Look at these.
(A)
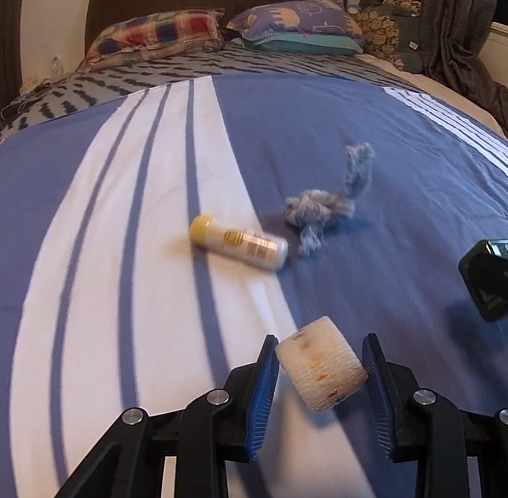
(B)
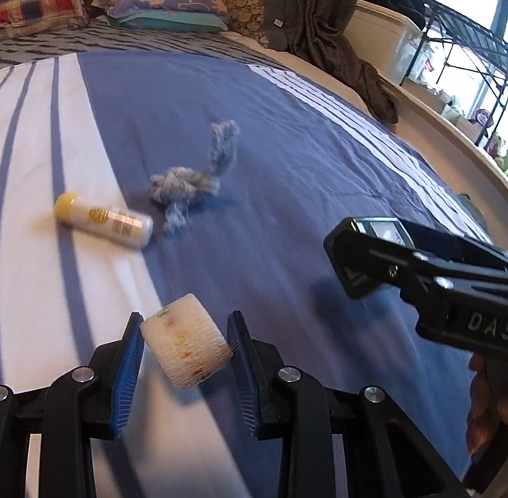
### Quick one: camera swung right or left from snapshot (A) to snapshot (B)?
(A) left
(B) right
(B)

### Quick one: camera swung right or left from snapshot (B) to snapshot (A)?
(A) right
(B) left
(B)

